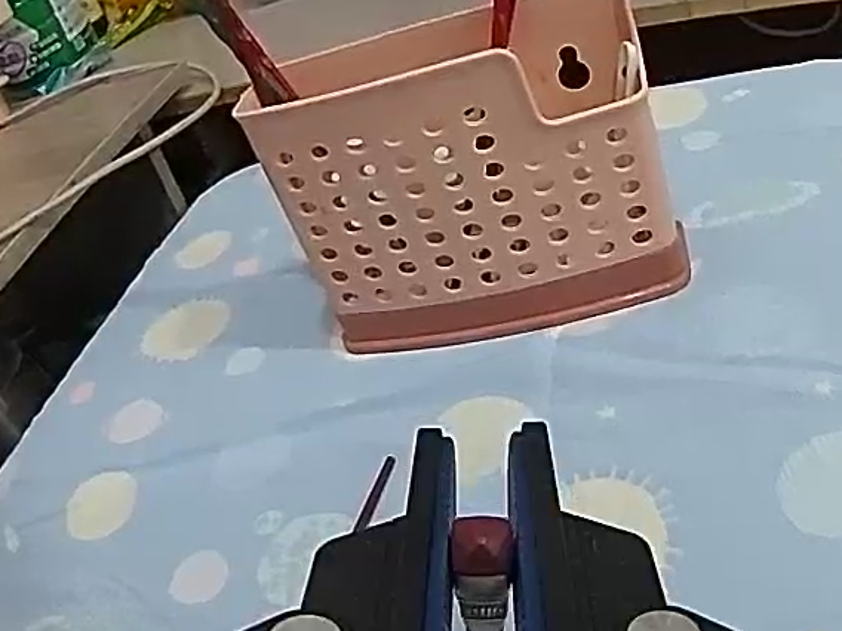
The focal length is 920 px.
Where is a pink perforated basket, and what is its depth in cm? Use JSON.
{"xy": [464, 190], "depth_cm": 41.9}
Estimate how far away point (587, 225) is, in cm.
42.9
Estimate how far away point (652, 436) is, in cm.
37.1
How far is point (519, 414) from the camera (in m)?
0.408
